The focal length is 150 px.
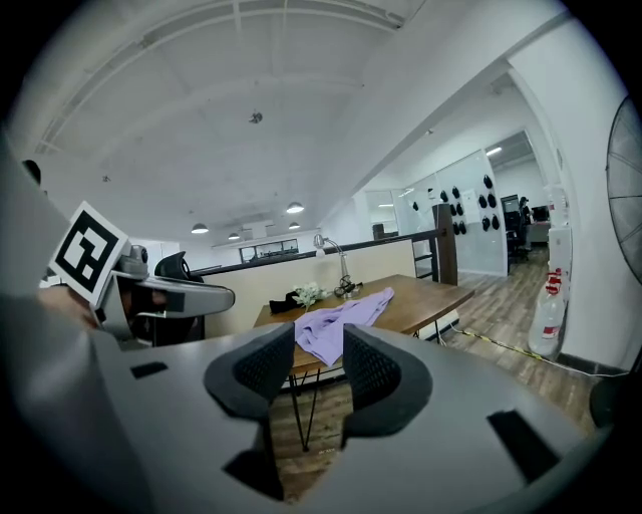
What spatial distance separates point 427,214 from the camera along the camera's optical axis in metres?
3.349

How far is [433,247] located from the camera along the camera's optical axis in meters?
1.294

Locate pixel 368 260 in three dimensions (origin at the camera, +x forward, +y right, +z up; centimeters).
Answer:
(105.7, 34.7, -6.5)

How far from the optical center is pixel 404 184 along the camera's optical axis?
12.706 feet

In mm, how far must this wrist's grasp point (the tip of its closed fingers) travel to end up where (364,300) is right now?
623

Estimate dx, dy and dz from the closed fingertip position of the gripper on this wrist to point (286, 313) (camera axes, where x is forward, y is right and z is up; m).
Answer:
(0.637, -0.170, -0.271)

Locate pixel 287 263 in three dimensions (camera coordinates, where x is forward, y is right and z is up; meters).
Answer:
(0.952, -0.211, -0.077)

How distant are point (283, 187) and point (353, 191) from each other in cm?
238.8

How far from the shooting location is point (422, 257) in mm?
1245

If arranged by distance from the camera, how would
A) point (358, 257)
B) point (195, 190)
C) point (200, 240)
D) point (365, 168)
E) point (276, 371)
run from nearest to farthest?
1. point (276, 371)
2. point (358, 257)
3. point (365, 168)
4. point (195, 190)
5. point (200, 240)

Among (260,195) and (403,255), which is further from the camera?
(260,195)

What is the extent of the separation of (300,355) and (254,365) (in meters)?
0.427

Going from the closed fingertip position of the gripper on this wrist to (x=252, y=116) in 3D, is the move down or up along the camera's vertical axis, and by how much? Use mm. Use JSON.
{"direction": "up", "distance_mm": 1827}

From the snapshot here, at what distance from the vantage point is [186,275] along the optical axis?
0.618m

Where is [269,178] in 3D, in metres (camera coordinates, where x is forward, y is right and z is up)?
(4.016, -1.479, 2.124)

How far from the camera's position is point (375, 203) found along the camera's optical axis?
157.01 inches

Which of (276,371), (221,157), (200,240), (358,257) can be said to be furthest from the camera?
(200,240)

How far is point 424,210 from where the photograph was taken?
342.1cm

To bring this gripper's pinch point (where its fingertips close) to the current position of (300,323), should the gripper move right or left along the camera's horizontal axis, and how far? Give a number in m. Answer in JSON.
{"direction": "left", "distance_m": 0.065}

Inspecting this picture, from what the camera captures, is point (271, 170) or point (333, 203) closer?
point (271, 170)

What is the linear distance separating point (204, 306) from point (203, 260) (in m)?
6.214

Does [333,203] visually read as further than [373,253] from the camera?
Yes

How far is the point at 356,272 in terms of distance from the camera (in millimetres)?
1036

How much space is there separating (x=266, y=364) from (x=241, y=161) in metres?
4.168

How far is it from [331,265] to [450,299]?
69.9 cm

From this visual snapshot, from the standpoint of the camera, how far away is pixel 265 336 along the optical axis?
3.20 inches

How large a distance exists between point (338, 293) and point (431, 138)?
3.801 metres
